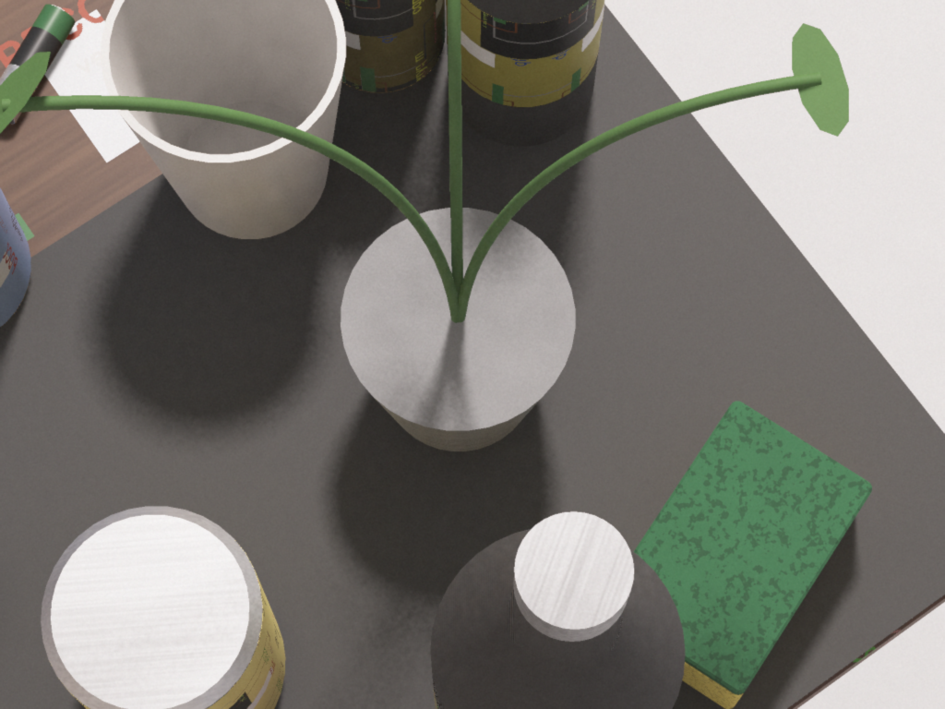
> Let me check the distance from the spot at (x=643, y=424) to the can at (x=161, y=617). [mm]
225 millimeters
> Using depth, how far is the bottle at (x=557, y=625) from the cup at (x=237, y=73)? [mm]
404 millimeters
> What depth does the camera see the bottle at (x=557, y=625) at? [mm]
581 millimeters
